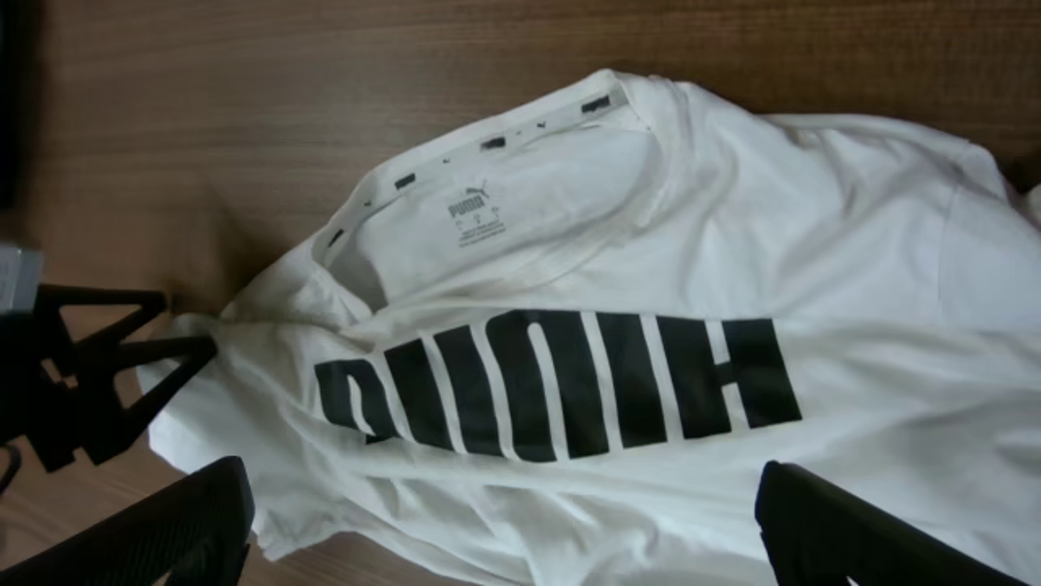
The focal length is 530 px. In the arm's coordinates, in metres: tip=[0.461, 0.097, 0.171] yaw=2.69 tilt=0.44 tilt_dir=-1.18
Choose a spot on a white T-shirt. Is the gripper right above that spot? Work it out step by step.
White T-shirt: at (653, 290)
Going straight down, the gripper lands at: (636, 317)
Error right in the image ≈ 0.007 m
Error up in the image ≈ 0.012 m
Image right, in the arm's axes = (cos(yaw), sin(yaw)) = (cos(2.69), sin(2.69)) = (-0.900, 0.436)
Image up, in the arm's axes = (-sin(yaw), cos(yaw)) = (-0.436, -0.900)
Move = error right × image right + error up × image up = 0.007 × (-0.900, 0.436) + 0.012 × (-0.436, -0.900) = (-0.012, -0.008) m
New position = tip + move = (0.461, 0.097) + (-0.012, -0.008) = (0.449, 0.089) m
Length of the move = √((-0.012)² + (-0.008)²) = 0.014 m
Lined up (within 0.02 m)? 0.014 < 0.02, so yes
